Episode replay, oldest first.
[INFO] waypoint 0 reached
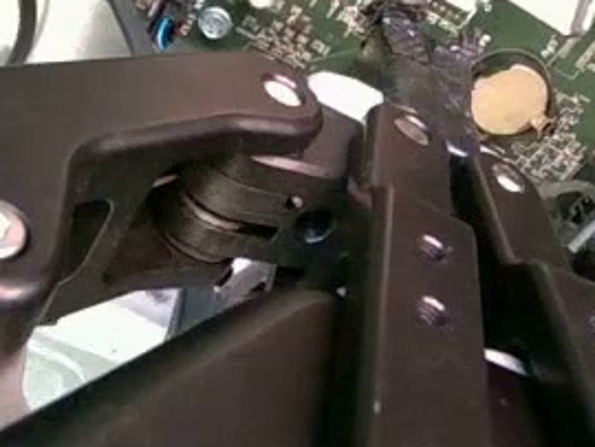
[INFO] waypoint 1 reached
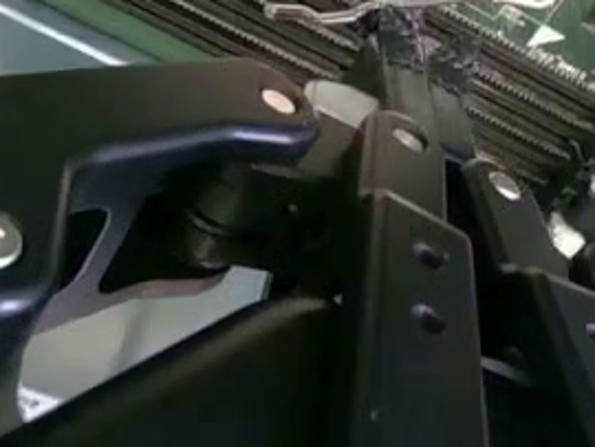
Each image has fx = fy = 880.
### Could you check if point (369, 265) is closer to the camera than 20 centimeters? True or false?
True

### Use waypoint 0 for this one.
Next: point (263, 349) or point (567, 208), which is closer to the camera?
Point (263, 349)

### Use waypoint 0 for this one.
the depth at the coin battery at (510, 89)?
21.0 centimeters

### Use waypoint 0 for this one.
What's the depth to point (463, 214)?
12.2 centimeters

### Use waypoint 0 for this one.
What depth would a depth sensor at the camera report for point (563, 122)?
22.1 centimeters

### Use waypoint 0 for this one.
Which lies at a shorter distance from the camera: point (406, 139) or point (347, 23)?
Point (406, 139)

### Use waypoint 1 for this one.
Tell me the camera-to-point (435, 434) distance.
7.0 centimeters

